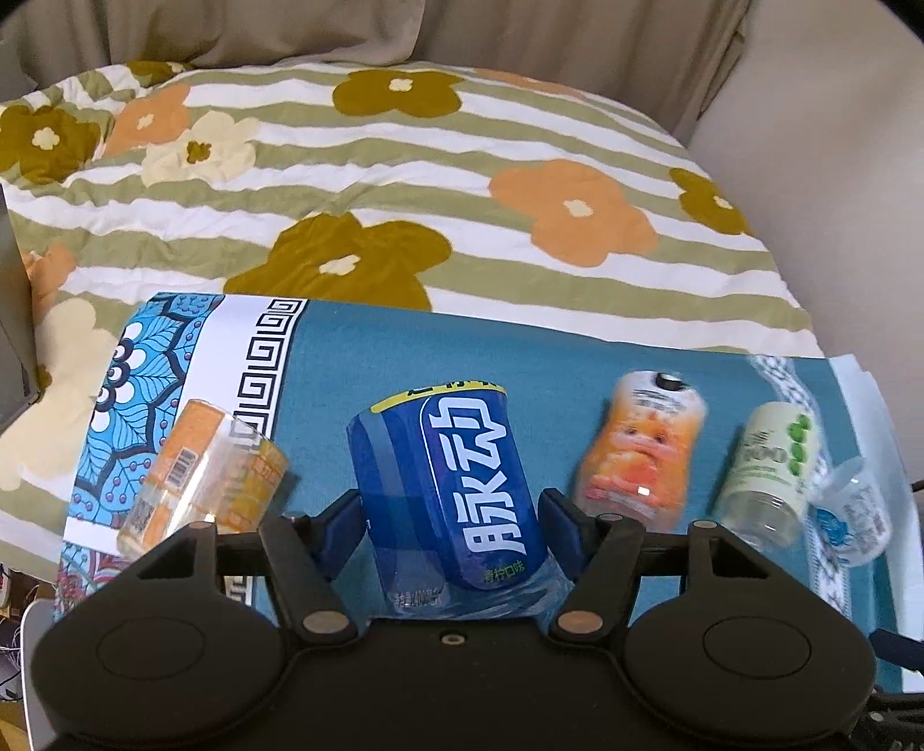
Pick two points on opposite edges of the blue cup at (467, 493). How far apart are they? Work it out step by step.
Actual size ≈ 5.4 cm
Endpoints: (368, 519), (526, 479)
Apparent size = √((526 - 368)² + (519 - 479)²) = 163 px
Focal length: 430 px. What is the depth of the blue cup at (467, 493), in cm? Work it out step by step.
Depth = focal length × actual size / apparent size = 430 × 5.4 / 163 = 14.2 cm
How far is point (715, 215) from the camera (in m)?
0.71
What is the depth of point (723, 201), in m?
0.75
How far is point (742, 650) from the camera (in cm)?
4.6
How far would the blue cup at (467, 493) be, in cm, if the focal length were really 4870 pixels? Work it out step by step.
Depth = focal length × actual size / apparent size = 4870 × 5.4 / 163 = 161.3 cm
